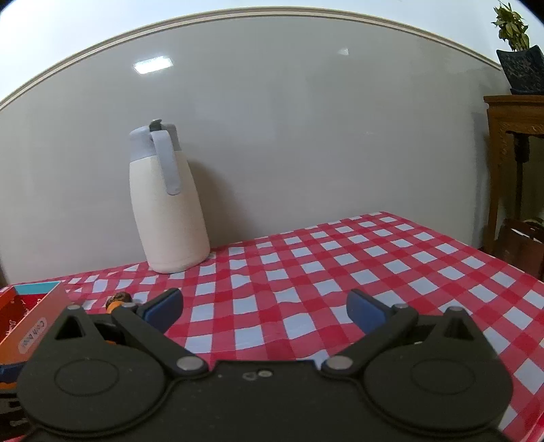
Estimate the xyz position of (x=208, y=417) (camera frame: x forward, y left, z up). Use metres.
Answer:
(0.039, 0.011, -0.037)

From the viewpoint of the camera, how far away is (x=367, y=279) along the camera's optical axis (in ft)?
1.041

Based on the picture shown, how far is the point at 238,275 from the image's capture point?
393 mm

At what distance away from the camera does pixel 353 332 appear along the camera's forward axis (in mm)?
228

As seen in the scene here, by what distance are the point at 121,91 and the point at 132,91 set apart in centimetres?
2.8

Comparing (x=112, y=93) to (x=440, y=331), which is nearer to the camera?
(x=440, y=331)

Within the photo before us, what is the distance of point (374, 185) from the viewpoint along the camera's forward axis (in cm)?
60.1

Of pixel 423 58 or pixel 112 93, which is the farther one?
pixel 423 58

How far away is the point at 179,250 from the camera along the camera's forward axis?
42.4 cm

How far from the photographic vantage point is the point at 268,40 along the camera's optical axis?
1.532 ft

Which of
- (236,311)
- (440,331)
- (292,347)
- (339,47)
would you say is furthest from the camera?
(339,47)

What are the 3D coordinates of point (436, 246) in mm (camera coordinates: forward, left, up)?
(353, -285, -26)

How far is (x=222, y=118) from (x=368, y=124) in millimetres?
357

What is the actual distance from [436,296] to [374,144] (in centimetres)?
45.2

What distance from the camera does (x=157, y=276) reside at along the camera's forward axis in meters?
0.425

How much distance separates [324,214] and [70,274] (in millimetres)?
694

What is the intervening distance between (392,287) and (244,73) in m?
0.507

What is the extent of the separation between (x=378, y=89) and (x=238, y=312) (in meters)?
0.618

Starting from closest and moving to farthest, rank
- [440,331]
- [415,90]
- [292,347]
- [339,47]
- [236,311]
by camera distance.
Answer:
[440,331] < [292,347] < [236,311] < [339,47] < [415,90]

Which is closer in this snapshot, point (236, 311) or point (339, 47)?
point (236, 311)

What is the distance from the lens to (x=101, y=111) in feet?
1.466

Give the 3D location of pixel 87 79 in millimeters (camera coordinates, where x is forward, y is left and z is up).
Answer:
(414, 431, 366)

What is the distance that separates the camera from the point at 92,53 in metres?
0.393
